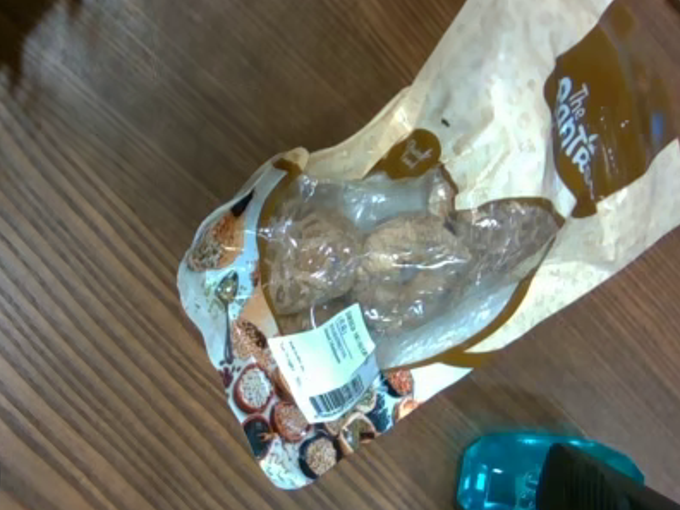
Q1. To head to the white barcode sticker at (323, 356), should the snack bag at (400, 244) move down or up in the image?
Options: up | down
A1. down

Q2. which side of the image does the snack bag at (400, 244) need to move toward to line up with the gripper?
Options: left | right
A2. left

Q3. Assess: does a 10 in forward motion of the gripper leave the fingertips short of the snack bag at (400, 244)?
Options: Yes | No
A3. No

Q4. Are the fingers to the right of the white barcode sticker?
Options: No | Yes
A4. No

